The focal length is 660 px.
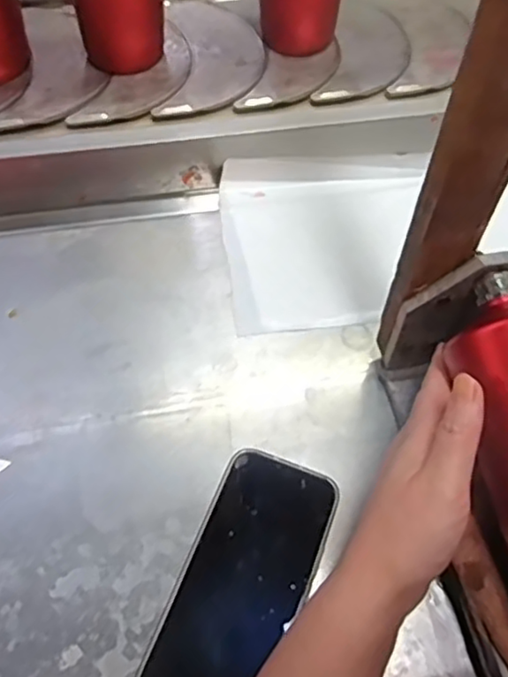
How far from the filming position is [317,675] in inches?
12.58

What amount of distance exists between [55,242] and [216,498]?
0.26m

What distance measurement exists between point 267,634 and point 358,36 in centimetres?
55.6

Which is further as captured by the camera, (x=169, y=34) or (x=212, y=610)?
(x=169, y=34)

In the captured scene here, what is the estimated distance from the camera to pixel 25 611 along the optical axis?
40.9cm

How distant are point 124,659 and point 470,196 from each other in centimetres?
32.5

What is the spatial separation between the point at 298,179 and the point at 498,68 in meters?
0.35

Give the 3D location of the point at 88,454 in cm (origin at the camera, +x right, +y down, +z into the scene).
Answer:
(-11.1, 7.7, 45.6)

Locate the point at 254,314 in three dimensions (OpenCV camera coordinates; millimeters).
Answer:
(0, -20, 516)

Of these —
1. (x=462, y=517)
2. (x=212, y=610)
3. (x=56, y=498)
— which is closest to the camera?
(x=462, y=517)

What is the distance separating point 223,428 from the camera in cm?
46.1

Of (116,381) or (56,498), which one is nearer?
(56,498)

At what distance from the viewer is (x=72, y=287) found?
53.1 centimetres

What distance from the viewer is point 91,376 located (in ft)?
1.61

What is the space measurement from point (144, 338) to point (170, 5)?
0.38 metres

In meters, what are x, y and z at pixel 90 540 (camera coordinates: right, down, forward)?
(-0.102, 0.126, 0.429)

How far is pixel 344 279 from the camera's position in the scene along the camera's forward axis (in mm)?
539

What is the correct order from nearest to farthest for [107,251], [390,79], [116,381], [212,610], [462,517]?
1. [462,517]
2. [212,610]
3. [116,381]
4. [107,251]
5. [390,79]

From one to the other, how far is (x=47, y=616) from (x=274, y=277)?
0.28 meters

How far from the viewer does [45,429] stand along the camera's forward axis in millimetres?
470

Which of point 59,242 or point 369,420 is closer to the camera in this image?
point 369,420

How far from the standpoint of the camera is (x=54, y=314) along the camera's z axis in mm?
520

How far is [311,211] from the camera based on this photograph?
56.9 centimetres
